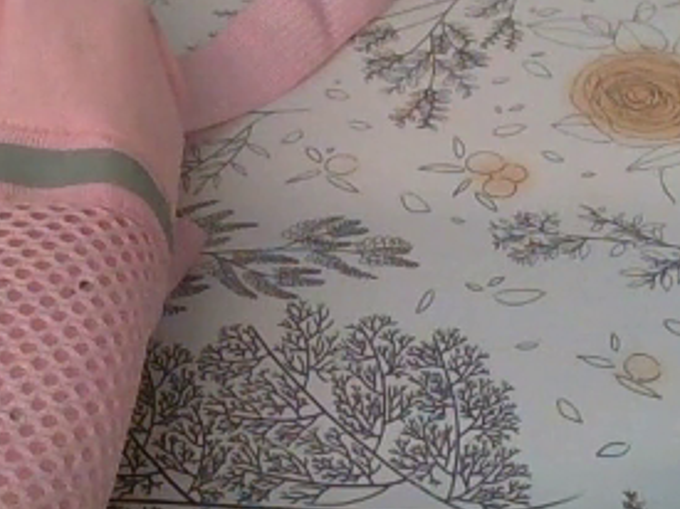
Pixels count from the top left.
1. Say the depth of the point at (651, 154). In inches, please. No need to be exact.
Roughly 10 inches from the viewpoint.
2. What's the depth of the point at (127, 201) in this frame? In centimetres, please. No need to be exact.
18 centimetres, roughly.
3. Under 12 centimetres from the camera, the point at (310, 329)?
no
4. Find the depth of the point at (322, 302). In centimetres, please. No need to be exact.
22 centimetres from the camera.
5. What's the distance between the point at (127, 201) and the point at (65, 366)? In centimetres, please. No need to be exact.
My estimate is 4 centimetres.
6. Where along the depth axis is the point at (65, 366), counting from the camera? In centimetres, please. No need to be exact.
15 centimetres from the camera.
